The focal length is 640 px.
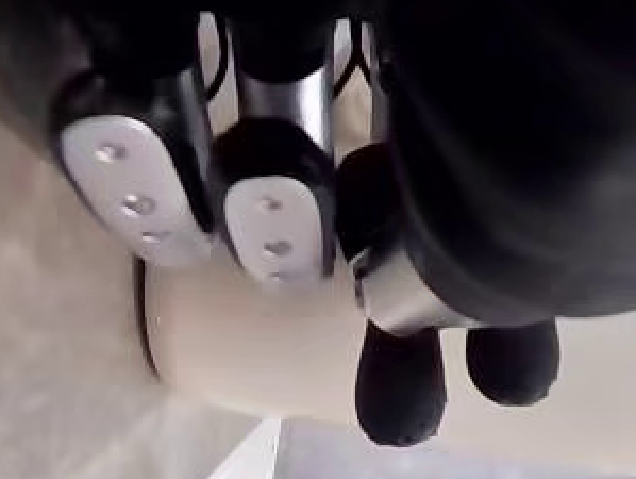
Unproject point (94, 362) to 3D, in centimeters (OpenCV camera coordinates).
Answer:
(-4.7, 2.6, 13.5)

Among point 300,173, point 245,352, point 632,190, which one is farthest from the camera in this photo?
point 245,352

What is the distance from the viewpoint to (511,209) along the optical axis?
60 millimetres

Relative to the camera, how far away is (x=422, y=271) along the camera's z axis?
0.273 ft

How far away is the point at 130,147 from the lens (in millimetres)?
101

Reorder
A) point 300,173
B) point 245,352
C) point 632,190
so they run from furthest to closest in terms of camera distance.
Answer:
point 245,352 → point 300,173 → point 632,190

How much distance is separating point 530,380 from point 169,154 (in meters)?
0.077

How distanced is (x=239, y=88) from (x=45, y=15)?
3.0 centimetres

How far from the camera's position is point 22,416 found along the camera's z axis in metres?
0.110

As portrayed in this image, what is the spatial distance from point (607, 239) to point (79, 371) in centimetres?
10.5

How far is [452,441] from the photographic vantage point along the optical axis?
0.157 m

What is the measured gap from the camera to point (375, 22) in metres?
0.066

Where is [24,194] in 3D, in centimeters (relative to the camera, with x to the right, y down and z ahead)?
(-4.5, -0.6, 10.4)

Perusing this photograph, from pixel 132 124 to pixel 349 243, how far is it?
0.133 feet

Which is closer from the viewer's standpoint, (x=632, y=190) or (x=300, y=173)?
(x=632, y=190)

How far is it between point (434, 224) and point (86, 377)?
0.090 m

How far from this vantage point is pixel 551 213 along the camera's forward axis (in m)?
0.058

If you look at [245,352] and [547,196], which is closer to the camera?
[547,196]

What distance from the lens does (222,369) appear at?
16.3cm

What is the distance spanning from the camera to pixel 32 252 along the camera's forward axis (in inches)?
4.23

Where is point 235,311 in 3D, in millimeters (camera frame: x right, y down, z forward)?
(-20, 18, 157)

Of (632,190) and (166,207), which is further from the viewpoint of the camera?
(166,207)

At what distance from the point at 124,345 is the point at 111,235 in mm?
39
